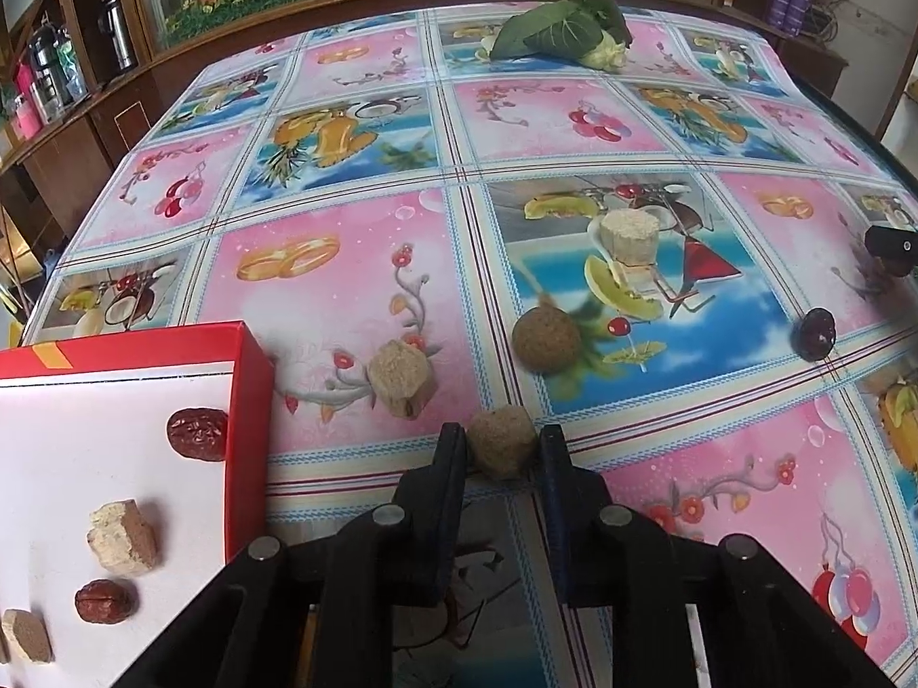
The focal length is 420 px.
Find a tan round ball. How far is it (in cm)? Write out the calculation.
Position in the image: (546, 338)
Opposite edges: (534, 307), (557, 372)
Size in the image = sqrt((557 - 534)**2 + (372 - 307)**2) = 69 px
True size ~ 2.2 cm
Depth = focal length * true size / size in the image = 420 * 2.2 / 69 = 13.4 cm
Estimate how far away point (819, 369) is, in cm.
14.5
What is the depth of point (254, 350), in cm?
12.1
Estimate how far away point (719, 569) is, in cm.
6.1
